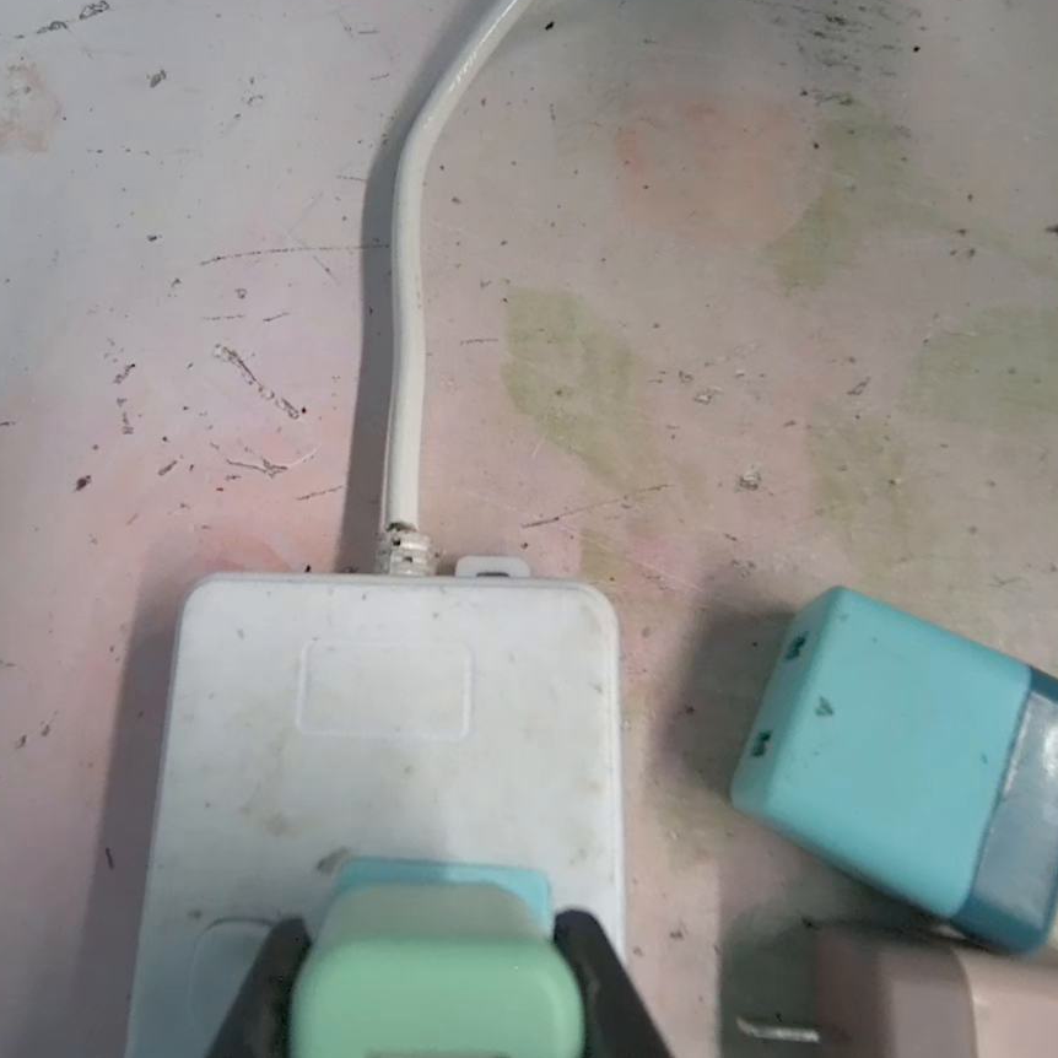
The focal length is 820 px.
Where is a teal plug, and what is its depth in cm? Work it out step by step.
Pixel: (921, 750)
Endpoints: (902, 897), (1020, 661)
Apparent size = sqrt((1020 - 902)^2 + (897 - 661)^2) = 264 px
Real size: about 4.1 cm
Distance = focal length * real size / apparent size = 820 * 4.1 / 264 = 12.7 cm
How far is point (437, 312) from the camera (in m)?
0.197
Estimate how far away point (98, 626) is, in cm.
18.3
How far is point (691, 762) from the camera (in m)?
0.161
